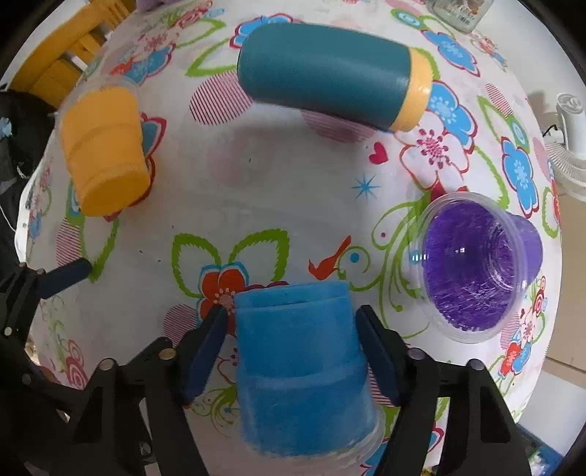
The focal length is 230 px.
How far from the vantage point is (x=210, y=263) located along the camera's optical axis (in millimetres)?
133

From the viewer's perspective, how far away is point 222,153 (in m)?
0.14

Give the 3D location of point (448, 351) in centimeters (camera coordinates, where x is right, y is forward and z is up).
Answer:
(11.8, 12.6, -7.6)

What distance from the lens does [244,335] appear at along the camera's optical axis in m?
0.09

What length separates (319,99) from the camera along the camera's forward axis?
0.352 feet

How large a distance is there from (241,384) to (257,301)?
0.138 feet

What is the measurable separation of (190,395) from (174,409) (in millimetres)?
16

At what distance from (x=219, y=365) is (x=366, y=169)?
160mm

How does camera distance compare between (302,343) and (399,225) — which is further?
(399,225)

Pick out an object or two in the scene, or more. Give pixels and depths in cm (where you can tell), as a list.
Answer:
- purple cup [476, 264]
- blue cup [300, 366]: 8.3 cm

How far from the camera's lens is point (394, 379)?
0.07m

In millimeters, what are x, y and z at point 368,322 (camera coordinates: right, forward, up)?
(36, 97, -33)

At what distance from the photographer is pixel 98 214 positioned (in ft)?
0.37

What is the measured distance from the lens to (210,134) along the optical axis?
0.14 metres

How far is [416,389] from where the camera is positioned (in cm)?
5.5

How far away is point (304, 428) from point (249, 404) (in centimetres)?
2.7

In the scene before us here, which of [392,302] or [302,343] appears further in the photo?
[392,302]

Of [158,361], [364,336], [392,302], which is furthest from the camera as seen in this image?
[392,302]
